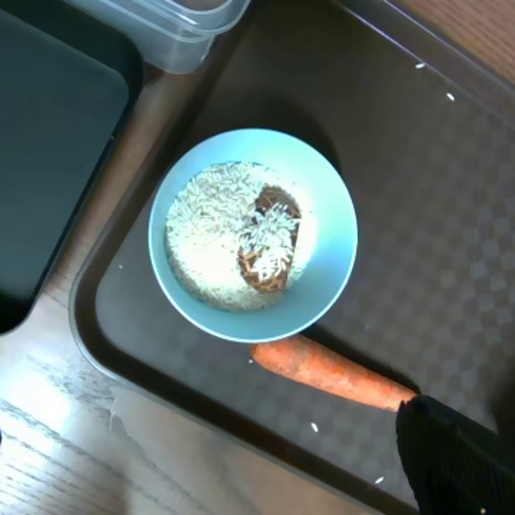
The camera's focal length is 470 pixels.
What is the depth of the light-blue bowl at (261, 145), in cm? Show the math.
Actual span: about 12.2 cm
Opposite edges: (178, 161), (327, 310)
Span in the image = sqrt((327 - 178)^2 + (310 - 161)^2) = 211 px
Distance from the camera = focal length * actual span / span in the image = 470 * 12.2 / 211 = 27.2 cm
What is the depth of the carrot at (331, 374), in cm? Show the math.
Actual span: about 2.5 cm
Opposite edges: (326, 391), (338, 355)
Span in the image = sqrt((338 - 326)^2 + (391 - 355)^2) = 38 px
Distance from the camera = focal length * actual span / span in the image = 470 * 2.5 / 38 = 30.9 cm
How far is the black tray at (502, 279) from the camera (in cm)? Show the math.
Actual span: about 30.7 cm
Opposite edges: (249, 444), (498, 82)
Span in the image = sqrt((498 - 249)^2 + (444 - 82)^2) = 439 px
Distance from the camera = focal length * actual span / span in the image = 470 * 30.7 / 439 = 32.9 cm
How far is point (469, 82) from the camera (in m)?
0.323
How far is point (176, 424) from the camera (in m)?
0.311
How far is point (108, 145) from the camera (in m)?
0.291
